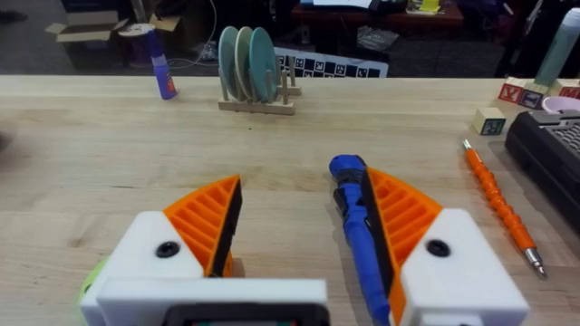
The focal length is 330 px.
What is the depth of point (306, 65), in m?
1.594
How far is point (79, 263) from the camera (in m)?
0.330
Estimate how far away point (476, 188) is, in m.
0.401
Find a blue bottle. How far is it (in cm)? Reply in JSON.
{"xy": [161, 72], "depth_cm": 56.2}
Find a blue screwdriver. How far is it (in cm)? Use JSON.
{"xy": [347, 166], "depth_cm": 38.5}
